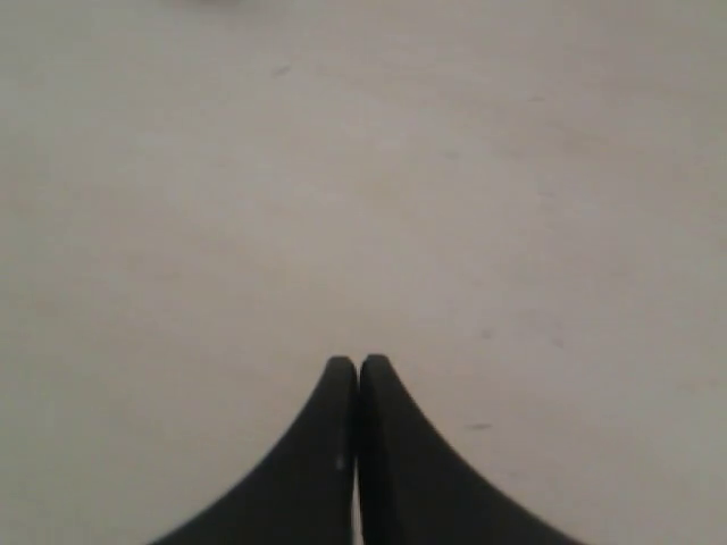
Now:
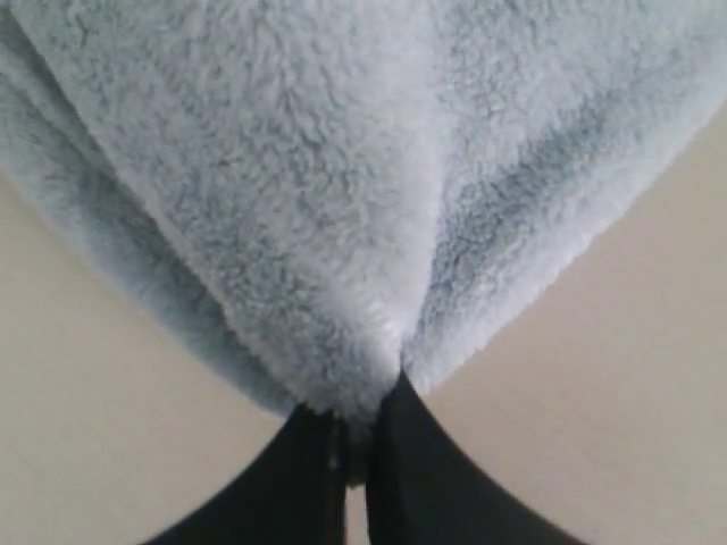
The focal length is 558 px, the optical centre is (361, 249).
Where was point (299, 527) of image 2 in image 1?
on the gripper
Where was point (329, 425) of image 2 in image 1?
on the gripper
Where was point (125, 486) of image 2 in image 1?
[191, 84]
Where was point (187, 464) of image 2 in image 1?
[223, 65]
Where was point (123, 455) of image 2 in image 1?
[187, 68]
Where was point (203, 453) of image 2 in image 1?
[230, 57]
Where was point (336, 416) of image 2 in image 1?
on the gripper
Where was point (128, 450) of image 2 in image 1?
[189, 65]
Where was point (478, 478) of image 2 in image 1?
on the gripper
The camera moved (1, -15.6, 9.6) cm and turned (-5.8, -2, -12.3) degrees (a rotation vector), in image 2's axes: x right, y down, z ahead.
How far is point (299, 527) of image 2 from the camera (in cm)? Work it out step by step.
Same point in image 1: it moves with the camera, so can't triangulate
Estimated depth ≈ 6.1 cm
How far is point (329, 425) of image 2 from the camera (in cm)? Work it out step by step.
Same point in image 1: it moves with the camera, so can't triangulate
Estimated depth ≈ 8.7 cm
